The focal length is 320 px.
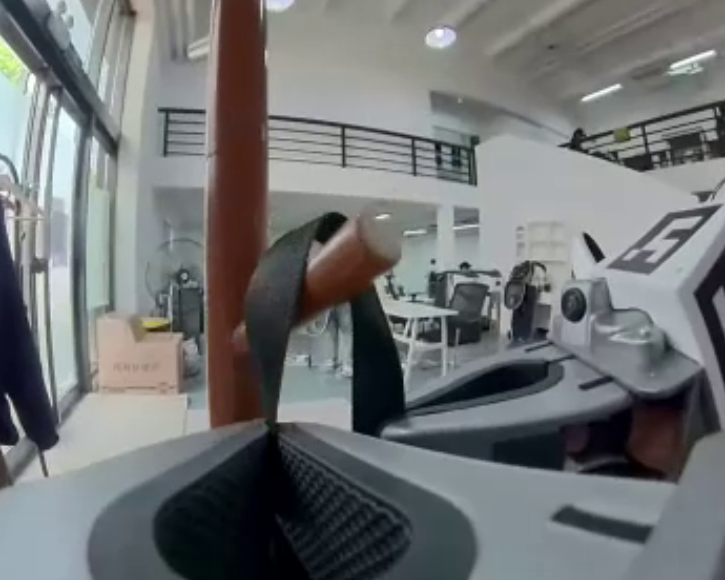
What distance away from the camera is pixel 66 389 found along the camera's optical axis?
165.0 cm

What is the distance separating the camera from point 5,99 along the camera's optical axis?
76.5 centimetres

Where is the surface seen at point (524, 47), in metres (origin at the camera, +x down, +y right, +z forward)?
(-4.754, 3.633, 5.534)

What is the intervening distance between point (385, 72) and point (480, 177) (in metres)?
2.698

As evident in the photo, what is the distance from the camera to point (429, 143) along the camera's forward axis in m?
5.778

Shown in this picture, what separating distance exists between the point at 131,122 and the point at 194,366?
289.3cm

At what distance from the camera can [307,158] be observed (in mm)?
4790

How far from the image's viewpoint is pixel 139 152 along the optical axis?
2.755 m

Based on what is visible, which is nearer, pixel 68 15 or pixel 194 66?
pixel 68 15

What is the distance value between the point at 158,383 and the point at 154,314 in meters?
1.214

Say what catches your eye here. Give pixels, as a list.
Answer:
- peg (345, 259)

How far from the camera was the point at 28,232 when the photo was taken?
1.116 m

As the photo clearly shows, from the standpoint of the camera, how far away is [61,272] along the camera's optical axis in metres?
1.610

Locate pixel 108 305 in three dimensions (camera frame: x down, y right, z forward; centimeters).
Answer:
(21.1, -268.5, 267.4)

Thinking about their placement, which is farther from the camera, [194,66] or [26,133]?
[194,66]

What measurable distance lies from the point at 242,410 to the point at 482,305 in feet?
11.339

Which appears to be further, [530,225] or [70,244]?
[530,225]

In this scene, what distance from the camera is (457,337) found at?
311.8 cm
